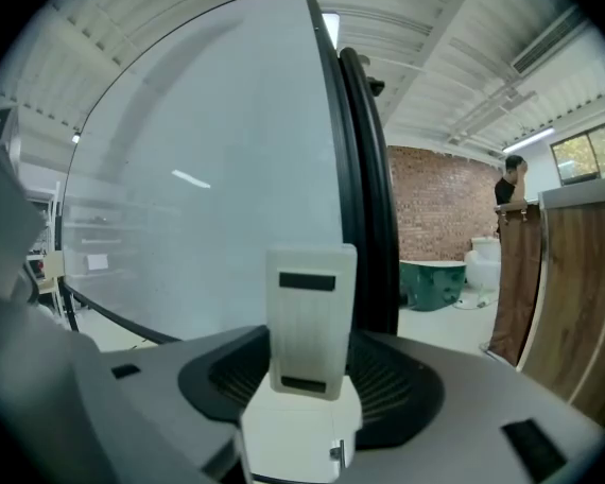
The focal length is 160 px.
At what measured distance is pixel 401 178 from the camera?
2272 millimetres

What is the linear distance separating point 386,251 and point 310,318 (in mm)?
72

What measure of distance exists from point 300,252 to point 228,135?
0.145 meters

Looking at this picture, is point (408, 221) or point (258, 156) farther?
point (408, 221)

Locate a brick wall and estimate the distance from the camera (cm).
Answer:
(439,203), 223.5 cm

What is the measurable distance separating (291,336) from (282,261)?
0.047 m

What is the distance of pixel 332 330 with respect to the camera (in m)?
0.085

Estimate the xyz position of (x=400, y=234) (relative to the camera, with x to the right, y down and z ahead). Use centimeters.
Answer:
(153.2, -12.8, 226.5)

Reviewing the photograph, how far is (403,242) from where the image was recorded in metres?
2.261

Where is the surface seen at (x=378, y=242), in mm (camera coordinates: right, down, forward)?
(56, 0, 112)

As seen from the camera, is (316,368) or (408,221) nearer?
(316,368)

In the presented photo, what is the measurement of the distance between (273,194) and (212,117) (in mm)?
128

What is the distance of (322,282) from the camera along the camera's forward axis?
0.087m

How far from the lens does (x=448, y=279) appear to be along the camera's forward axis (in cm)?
141.6

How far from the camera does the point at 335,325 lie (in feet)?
0.277

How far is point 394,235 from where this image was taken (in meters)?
0.110

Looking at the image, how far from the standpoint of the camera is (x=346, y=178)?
11.9 cm

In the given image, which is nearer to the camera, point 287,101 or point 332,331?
point 332,331
